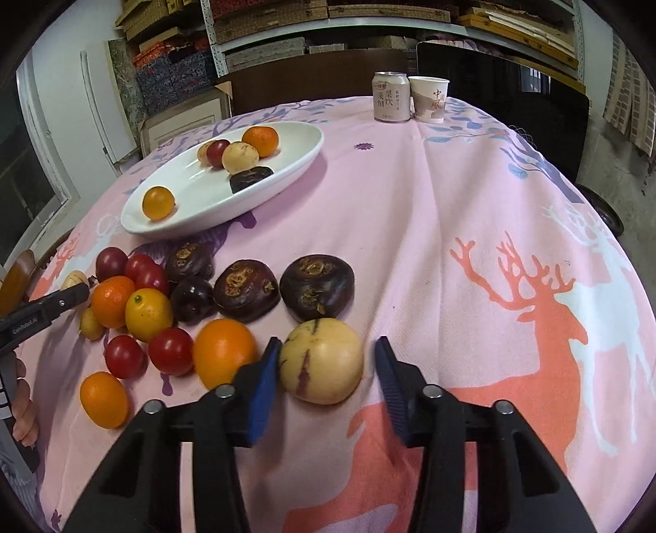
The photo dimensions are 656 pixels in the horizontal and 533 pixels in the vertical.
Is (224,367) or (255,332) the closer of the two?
(224,367)

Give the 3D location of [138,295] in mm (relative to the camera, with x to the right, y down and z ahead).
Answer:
(-121, 10, 127)

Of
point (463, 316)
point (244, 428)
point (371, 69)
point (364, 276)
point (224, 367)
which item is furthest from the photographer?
point (371, 69)

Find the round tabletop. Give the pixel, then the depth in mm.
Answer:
(471, 213), 169 mm

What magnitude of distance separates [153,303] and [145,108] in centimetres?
171.5

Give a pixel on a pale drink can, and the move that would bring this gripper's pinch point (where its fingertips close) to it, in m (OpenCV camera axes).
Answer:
[390,97], offset (0.098, -0.333, 0.193)

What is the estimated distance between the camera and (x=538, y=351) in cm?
10.7

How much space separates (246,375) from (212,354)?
2.9 centimetres

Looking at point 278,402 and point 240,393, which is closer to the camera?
point 240,393

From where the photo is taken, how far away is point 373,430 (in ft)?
0.299

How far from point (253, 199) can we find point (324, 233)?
62 mm

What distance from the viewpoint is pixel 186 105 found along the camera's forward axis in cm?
91.7

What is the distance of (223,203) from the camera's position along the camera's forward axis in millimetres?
168

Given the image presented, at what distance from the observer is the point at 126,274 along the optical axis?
0.161 meters

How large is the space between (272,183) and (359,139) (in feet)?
0.648

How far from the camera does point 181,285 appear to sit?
0.142 metres

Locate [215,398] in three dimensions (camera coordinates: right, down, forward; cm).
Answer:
(-3.7, 3.8, 6.9)

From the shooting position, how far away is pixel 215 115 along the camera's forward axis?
94.7 centimetres

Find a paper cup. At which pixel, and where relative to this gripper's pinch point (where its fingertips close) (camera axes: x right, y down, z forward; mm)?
[430,99], offset (167, -338, 188)

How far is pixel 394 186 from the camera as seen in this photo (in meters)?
0.221
